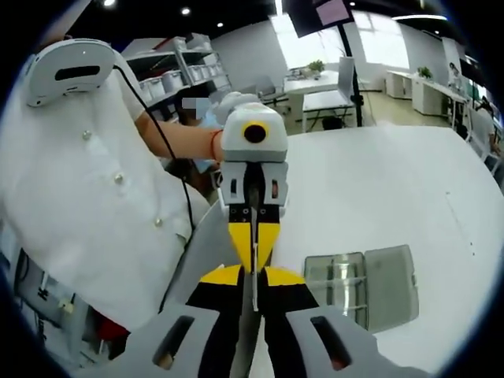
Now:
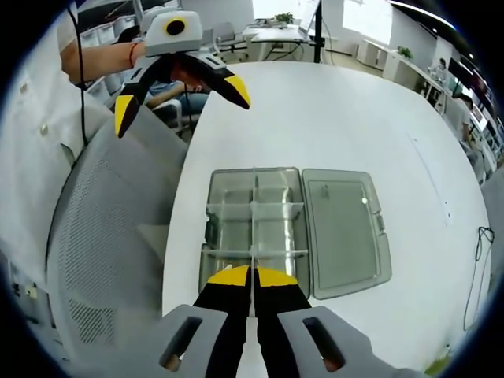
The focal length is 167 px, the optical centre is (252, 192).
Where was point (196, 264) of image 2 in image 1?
hidden
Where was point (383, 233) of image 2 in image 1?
[414, 287]
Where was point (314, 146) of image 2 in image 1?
[370, 226]
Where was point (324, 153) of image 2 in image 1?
[377, 231]
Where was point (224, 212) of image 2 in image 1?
[312, 287]
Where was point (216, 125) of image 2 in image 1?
[292, 210]
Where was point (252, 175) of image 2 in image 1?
[331, 260]
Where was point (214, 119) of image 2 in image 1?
[289, 204]
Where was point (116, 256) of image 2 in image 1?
hidden
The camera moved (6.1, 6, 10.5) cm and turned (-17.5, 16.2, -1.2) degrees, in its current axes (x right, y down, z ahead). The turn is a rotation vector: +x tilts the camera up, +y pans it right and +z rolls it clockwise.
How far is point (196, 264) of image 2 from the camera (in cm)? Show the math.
In image 1: hidden, so can't triangulate
Estimated depth: about 20.5 cm
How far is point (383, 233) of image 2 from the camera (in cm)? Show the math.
In image 1: (414, 287)
Lens distortion: too large to triangulate
Estimated depth: about 16.8 cm
